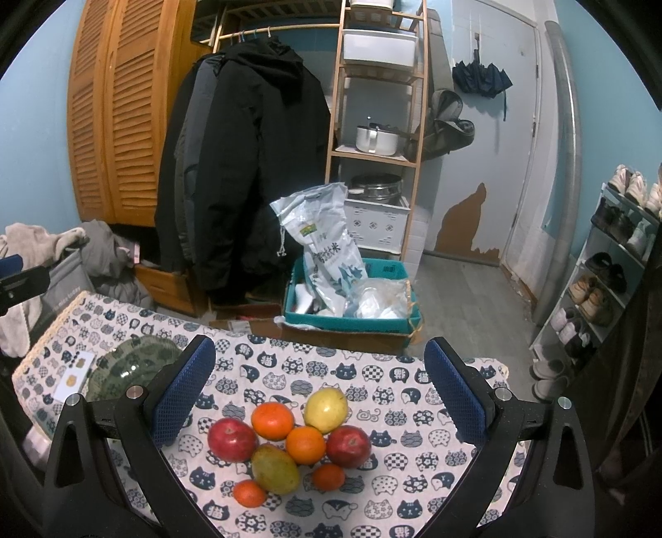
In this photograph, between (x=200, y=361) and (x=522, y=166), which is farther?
(x=522, y=166)

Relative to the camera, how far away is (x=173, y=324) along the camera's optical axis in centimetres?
50.2

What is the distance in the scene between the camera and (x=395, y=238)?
0.815 metres

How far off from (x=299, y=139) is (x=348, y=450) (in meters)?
0.775

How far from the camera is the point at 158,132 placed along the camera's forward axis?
0.612 m

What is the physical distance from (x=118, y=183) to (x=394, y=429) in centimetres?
116.4

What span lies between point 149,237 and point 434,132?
4.157 ft

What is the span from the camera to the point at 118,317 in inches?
19.37

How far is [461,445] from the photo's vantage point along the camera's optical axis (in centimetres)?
31.1

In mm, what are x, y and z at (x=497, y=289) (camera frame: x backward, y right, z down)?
(-1377, 1160, 140)

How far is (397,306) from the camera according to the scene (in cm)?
63.6

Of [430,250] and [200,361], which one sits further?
[430,250]

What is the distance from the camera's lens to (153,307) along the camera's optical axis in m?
0.993

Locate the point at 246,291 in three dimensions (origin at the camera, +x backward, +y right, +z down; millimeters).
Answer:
(-1024, -305, 97)

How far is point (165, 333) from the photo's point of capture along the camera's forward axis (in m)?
0.482

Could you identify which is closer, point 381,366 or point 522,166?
point 381,366

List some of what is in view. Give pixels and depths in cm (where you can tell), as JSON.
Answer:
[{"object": "card", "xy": [74, 374]}, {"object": "pear", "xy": [325, 409], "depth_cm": 34.0}, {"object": "wooden shelf", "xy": [398, 160], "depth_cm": 72.8}, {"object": "mango", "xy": [274, 467], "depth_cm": 24.9}, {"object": "shoe rack", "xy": [612, 269]}, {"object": "bowl", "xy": [132, 368], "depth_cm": 40.3}]

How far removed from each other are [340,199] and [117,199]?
889 millimetres
